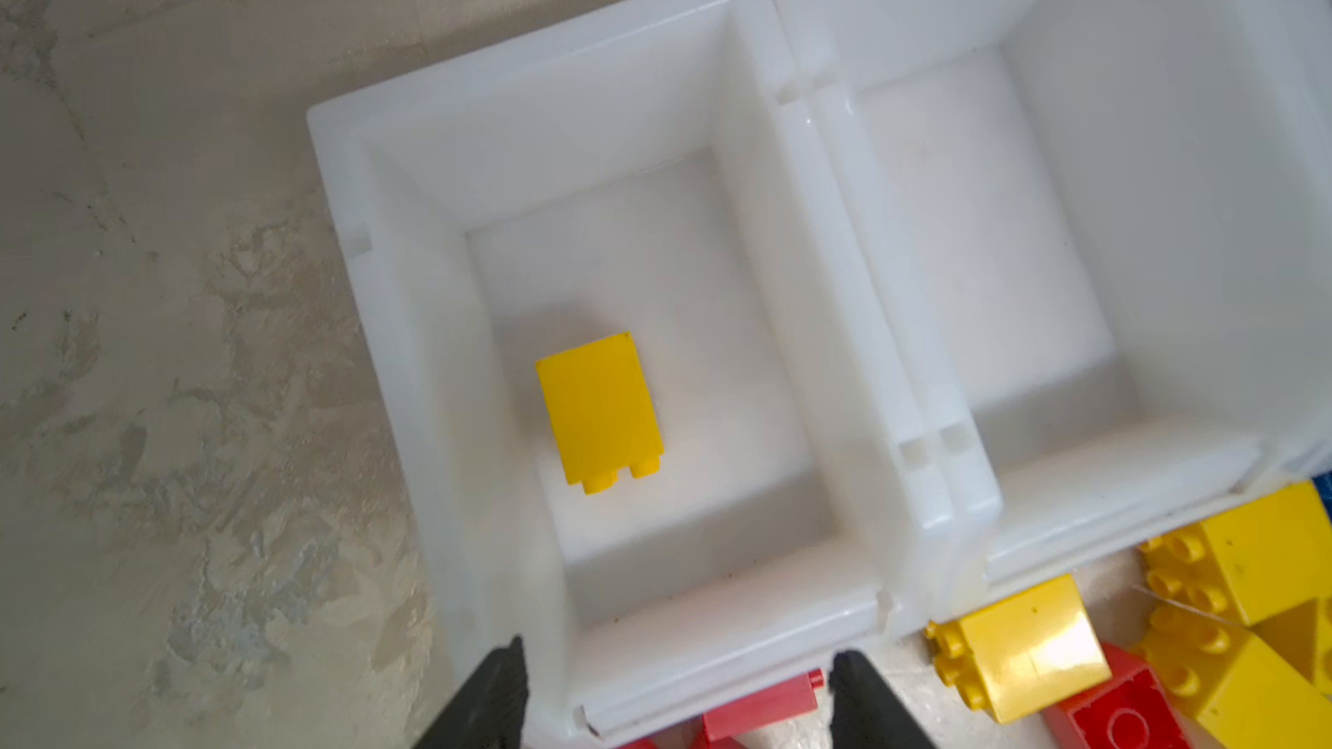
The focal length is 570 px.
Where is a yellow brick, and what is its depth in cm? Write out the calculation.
Position in the image: (1021, 653)
Endpoints: (943, 681), (1091, 629)
Size in pixels = √((1091 − 943)² + (681 − 629)²) = 157 px
Physical size ≈ 4.8 cm
Distance from the camera = focal length × physical size ÷ size in pixels = 570 × 4.8 ÷ 157 = 17.4 cm
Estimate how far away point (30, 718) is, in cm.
20.0
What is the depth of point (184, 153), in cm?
21.9
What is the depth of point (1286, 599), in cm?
17.5
